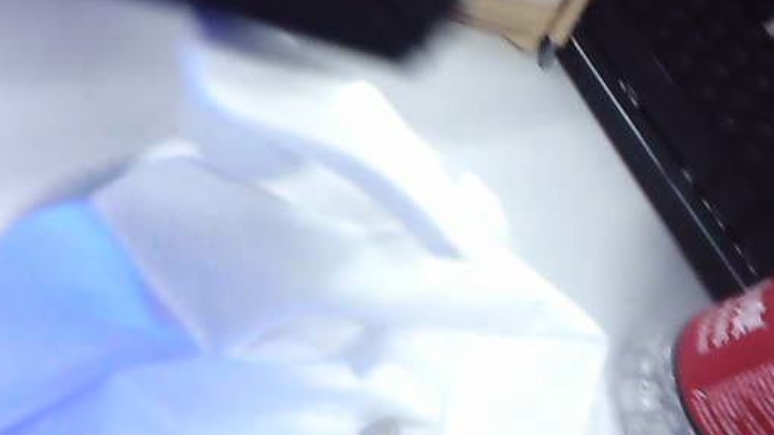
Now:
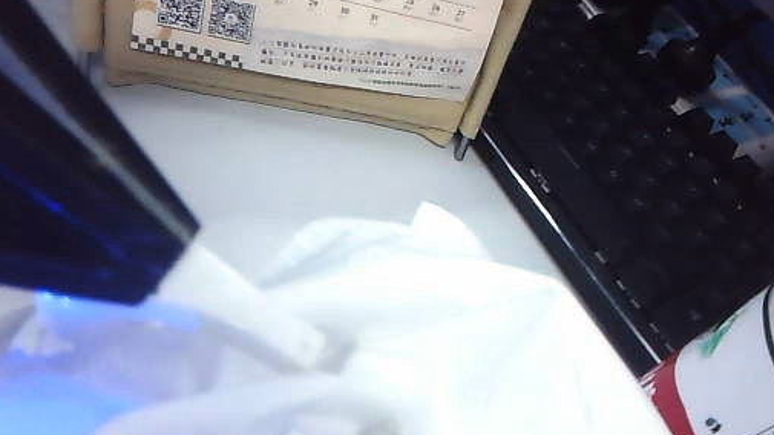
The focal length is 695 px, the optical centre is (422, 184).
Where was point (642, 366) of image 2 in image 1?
[721, 287]
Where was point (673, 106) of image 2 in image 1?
[768, 26]
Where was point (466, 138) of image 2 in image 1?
[553, 45]
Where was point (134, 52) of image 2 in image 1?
out of view
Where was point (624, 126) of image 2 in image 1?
[719, 43]
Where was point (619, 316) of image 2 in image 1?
[703, 236]
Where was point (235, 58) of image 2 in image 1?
out of view
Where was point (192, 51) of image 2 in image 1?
out of view
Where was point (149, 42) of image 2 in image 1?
out of view
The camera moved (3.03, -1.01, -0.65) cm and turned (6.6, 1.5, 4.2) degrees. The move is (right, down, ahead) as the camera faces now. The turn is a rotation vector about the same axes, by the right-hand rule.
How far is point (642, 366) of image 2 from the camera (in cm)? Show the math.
Same point in image 1: (721, 287)
Lens distortion: small
Corrected for the turn = (721, 287) rotated by (-6.6, -1.5, -4.2) degrees = (716, 347)
Shift in x = 716 - 642 = 74 px
Pixels from centre = 716 - 422 = 294 px
Depth = (focal length * move right - pixels from centre * move ahead) / shift = (695 * 3.03 - 294 * (-0.65)) / 74 = (2105.85 - (-191.1)) / 74 = 2296.95 / 74 = 31.0 cm
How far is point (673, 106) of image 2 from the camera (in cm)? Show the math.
Same point in image 1: (768, 26)
Lens distortion: small
Corrected for the turn = (768, 26) rotated by (-6.6, -1.5, -4.2) degrees = (730, 86)
Shift in x = 730 - 673 = 57 px
Pixels from centre = 730 - 422 = 308 px
Depth = (focal length * move right - pixels from centre * move ahead) / shift = (695 * 3.03 - 308 * (-0.65)) / 57 = (2105.85 - (-200.2)) / 57 = 2306.05 / 57 = 40.5 cm
